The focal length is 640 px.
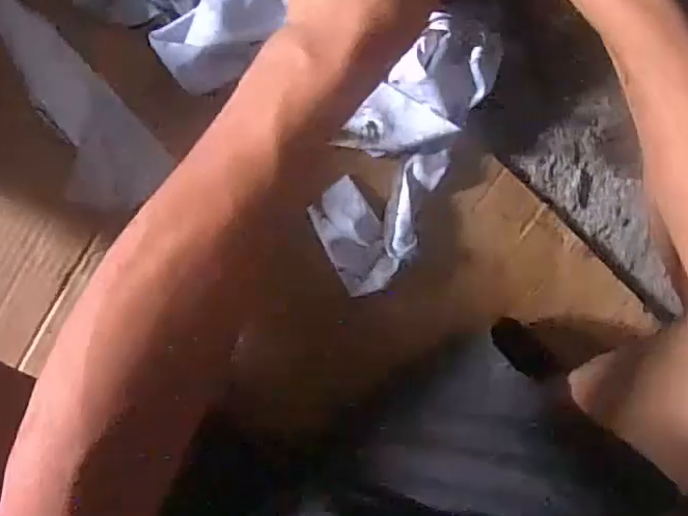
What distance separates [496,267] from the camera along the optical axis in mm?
565

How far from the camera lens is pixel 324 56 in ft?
0.944

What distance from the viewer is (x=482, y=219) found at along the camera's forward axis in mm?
563

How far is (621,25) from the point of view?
306 millimetres

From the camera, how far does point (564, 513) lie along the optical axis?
48.2cm

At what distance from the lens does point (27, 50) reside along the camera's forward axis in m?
0.413

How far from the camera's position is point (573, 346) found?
0.588 m

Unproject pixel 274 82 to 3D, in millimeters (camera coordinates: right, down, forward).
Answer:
(-32, -81, 286)

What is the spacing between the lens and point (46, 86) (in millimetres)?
422

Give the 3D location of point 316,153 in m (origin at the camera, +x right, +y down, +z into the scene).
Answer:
(-0.022, -0.083, 0.504)

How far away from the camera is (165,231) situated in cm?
26.4
